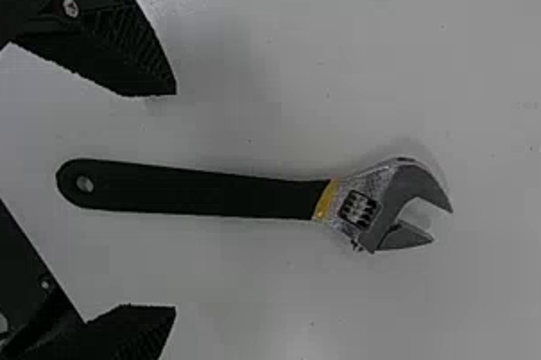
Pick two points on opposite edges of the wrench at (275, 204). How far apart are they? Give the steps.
Physical span ~ 18.4 cm
Opposite edges: (81, 206), (450, 204)
Span in pixels = sqrt((450 - 81)**2 + (206 - 204)**2) = 369 px
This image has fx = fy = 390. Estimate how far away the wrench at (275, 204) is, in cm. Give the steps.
Depth = focal length * physical span / span in pixels = 390 * 18.4 / 369 = 19.4 cm
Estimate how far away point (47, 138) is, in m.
0.19
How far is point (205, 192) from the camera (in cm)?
18.9
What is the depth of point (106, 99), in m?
0.18
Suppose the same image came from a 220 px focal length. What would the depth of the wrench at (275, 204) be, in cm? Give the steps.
Depth = focal length * physical span / span in pixels = 220 * 18.4 / 369 = 11.0 cm
